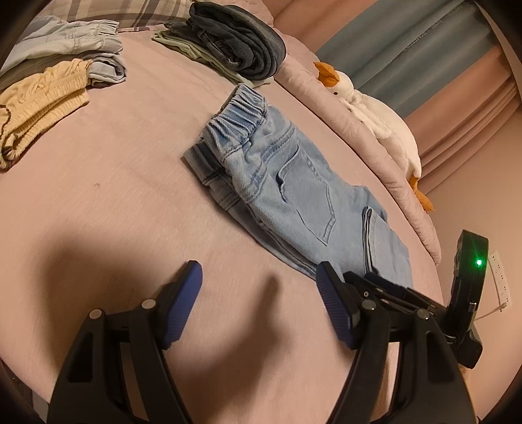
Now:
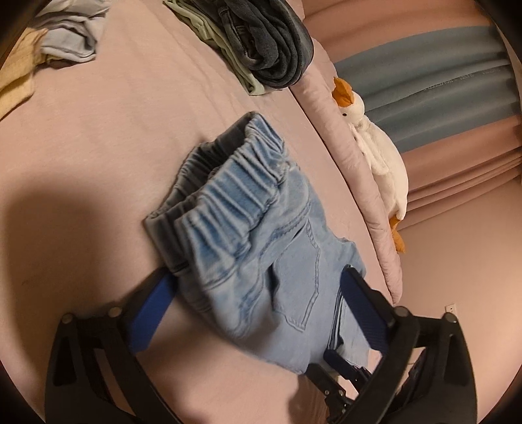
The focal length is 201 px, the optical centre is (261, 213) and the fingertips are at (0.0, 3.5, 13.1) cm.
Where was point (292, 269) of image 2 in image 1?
[301, 193]
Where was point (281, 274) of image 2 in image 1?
[290, 189]
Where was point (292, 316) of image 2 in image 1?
[310, 227]
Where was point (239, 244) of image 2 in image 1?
[242, 137]
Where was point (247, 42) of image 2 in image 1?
[227, 51]
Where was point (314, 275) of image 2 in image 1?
[327, 204]
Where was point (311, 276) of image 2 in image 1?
[324, 204]
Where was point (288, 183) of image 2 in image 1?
[271, 115]
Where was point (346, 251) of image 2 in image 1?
[360, 195]
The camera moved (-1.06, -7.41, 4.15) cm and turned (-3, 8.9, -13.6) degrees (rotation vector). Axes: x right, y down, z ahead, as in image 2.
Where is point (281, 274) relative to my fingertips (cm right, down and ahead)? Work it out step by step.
Match in image 1: (290, 189)
Lens distortion: small
Without the rotation = (290, 189) rotated by (3, -8.9, 13.6) degrees = (265, 182)
Parallax in y = 182 - 274 = -92 px
Pixels from centre = 182 - 213 = -31 px
Depth = (focal length * move down - pixels from centre * move ahead) / parallax = (201 * (-7.41) - (-31) * 4.15) / (-92) = (-1489.41 - (-128.65)) / (-92) = -1360.76 / (-92) = 14.8 cm
Right of the camera: about 1.5 cm
Down from the camera: about 4.7 cm
Offset = (right, down, depth) - fingertips = (1.5, 4.7, 14.8) - (0.0, 3.5, 13.1) = (1.5, 1.2, 1.7) cm
If I closed now, would that point be between the fingertips? maybe
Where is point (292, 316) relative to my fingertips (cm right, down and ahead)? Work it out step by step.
Match in image 1: (310, 227)
Lens distortion: too large to triangulate
Estimated depth: about 15.0 cm
Right of the camera: about 2.6 cm
Down from the camera: about 8.6 cm
Offset = (right, down, depth) - fingertips = (2.6, 8.6, 15.0) - (0.0, 3.5, 13.1) = (2.6, 5.1, 1.9) cm
If I closed now, would that point be between the fingertips? no
